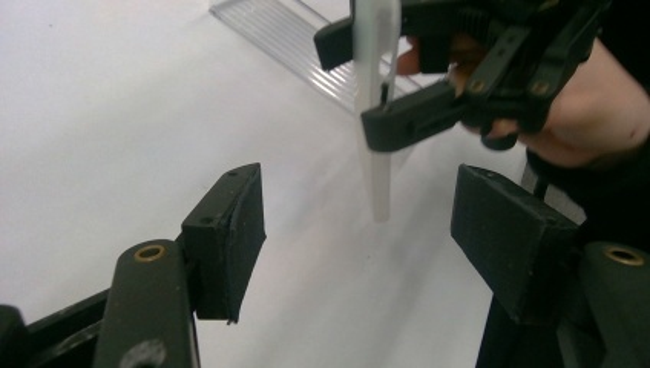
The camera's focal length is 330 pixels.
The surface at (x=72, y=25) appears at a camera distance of 29.0 cm.
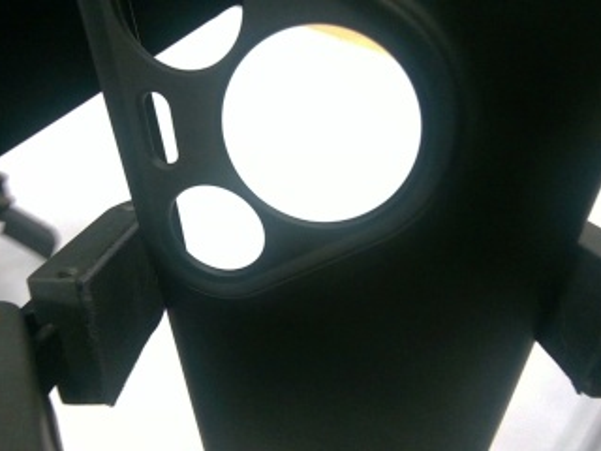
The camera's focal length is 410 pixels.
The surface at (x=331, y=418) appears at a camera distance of 9.4 cm.
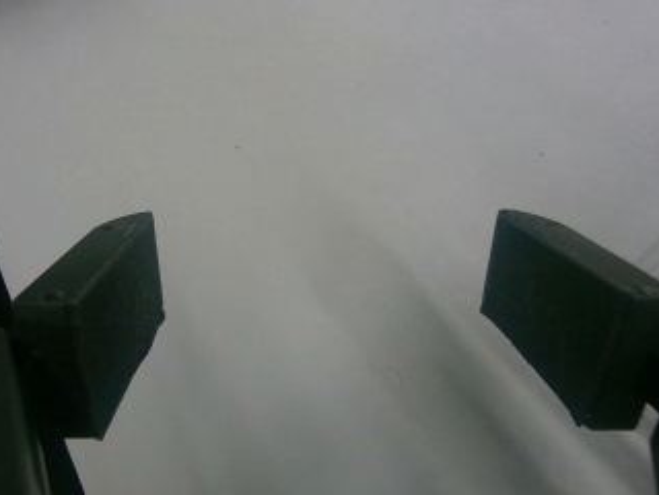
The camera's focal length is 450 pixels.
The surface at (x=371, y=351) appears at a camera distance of 13.9 cm.
